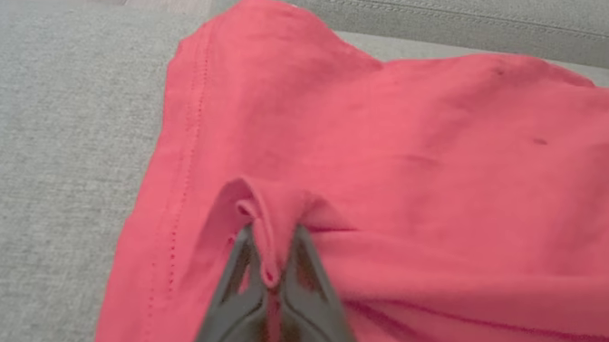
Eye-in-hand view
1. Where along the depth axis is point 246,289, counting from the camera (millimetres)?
about 83 millimetres
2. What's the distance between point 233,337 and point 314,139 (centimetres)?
about 10.5 centimetres
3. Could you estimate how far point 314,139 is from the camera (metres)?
about 0.167 metres
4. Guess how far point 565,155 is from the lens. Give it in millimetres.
about 178 millimetres
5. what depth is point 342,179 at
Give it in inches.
about 6.0 inches
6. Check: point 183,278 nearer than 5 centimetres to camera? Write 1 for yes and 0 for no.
0
